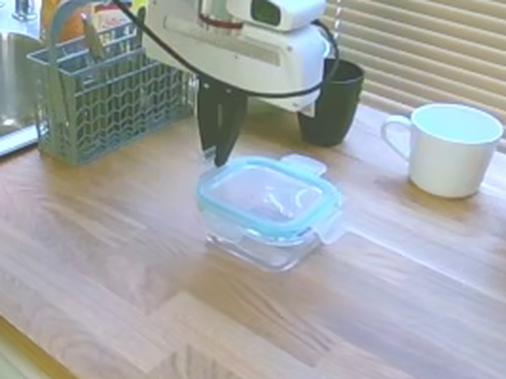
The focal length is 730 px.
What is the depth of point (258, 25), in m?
0.665
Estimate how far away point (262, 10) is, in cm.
64.9
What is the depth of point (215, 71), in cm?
73.2
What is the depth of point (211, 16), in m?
0.695
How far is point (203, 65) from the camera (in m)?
0.740
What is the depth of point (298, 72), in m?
0.660
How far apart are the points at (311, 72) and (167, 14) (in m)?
0.170
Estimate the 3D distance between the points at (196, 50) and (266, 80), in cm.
8.7
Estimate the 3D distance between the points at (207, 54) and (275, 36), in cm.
9.3
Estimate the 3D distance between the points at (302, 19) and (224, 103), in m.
0.137
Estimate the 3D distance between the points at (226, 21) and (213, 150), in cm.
15.4
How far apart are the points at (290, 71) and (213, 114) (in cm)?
12.2
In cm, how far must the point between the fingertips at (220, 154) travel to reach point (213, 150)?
1.4
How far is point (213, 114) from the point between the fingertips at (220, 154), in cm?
5.2
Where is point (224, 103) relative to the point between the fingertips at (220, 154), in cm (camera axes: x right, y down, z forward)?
0.0, -5.2, -4.7
